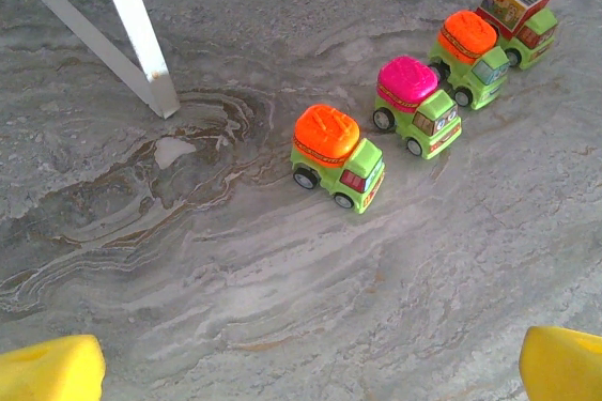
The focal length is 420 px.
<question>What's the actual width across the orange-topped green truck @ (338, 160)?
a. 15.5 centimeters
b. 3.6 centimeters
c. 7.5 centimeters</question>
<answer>b</answer>
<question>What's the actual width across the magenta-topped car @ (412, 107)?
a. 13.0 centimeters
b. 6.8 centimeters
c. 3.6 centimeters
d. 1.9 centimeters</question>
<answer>c</answer>
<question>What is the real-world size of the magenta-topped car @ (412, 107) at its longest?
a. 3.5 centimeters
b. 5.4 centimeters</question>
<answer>b</answer>
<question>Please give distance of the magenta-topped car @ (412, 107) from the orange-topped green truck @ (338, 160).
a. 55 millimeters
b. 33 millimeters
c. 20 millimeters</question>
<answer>a</answer>
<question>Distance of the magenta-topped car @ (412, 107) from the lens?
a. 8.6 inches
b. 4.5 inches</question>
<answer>a</answer>
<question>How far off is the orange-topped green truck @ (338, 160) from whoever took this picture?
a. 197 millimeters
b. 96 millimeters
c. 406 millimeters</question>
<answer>a</answer>
